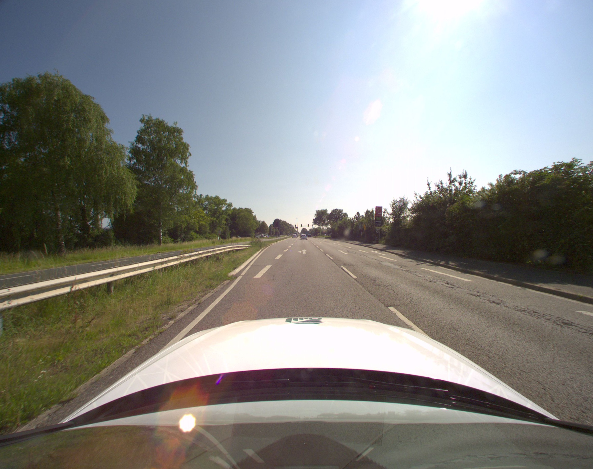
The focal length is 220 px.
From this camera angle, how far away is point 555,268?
27.8ft

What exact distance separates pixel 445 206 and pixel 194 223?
176 feet

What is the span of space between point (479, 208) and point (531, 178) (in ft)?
7.66

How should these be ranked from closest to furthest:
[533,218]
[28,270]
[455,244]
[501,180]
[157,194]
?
[533,218], [501,180], [455,244], [28,270], [157,194]

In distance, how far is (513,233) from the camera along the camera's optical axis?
10.3 m

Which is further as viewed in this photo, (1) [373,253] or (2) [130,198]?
(2) [130,198]

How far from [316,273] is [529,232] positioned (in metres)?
9.49

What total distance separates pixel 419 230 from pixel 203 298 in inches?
714

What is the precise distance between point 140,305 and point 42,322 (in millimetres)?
1413

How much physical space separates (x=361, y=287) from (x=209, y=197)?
80247mm

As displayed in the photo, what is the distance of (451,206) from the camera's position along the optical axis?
13638 mm

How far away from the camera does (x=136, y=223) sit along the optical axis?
42.4m

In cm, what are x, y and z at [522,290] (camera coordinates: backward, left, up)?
(-632, -632, -162)

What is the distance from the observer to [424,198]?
16857 millimetres

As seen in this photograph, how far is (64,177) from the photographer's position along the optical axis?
1673 cm

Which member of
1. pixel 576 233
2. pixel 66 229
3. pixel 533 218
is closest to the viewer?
pixel 576 233

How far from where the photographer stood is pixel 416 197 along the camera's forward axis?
1997 centimetres

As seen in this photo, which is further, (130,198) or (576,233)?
(130,198)

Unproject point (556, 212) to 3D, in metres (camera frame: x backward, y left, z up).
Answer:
(-8.65, -9.96, 0.78)

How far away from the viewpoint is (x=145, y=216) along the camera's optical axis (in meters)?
36.7

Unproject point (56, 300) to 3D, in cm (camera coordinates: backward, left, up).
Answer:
(-396, 437, -118)

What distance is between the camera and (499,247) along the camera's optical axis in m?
11.0

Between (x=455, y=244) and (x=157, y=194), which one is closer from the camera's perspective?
(x=455, y=244)
